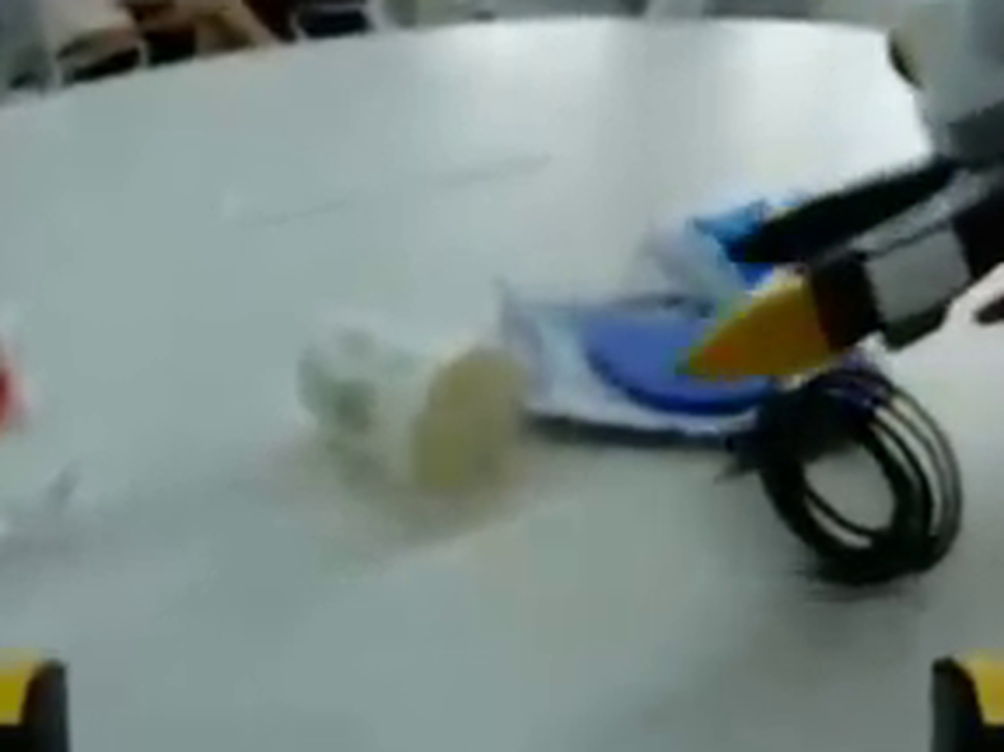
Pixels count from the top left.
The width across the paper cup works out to 5.7 cm.
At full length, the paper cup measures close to 9.7 cm.
